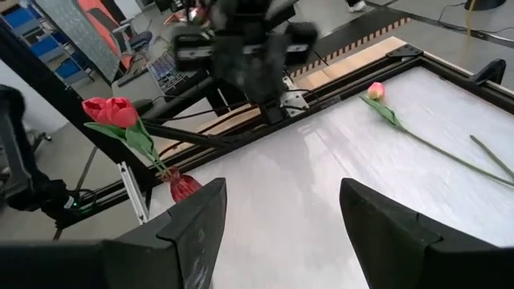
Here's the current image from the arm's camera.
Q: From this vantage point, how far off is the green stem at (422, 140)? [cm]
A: 47.4 centimetres
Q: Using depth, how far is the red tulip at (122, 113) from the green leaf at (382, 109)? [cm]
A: 47.9 centimetres
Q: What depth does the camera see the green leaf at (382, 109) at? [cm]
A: 53.6 centimetres
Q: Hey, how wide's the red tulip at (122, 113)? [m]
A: 0.035 metres
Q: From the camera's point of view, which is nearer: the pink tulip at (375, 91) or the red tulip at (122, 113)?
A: The red tulip
